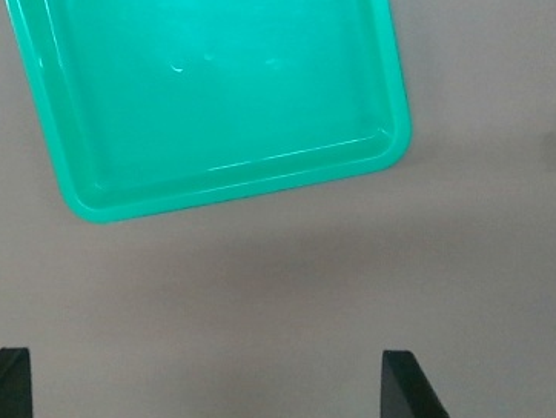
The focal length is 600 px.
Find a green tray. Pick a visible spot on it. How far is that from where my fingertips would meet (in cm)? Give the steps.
Where the fingertips would meet: at (208, 364), depth ≈ 16.4 cm
Green tray: at (212, 40), depth ≈ 56.0 cm
Forward = object depth − fingertip depth = 56.0 − 16.4 = 39.6 cm
Right of the fingertips ≈ -2.1 cm
Down from the fingertips ≈ -15.4 cm
Total distance = √(forward² + right² + down²) = √(39.6² + (-2.1)² + (-15.4)²) = 42.5 cm
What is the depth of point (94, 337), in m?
0.651
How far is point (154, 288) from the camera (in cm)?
63.0
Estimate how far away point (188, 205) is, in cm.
57.7
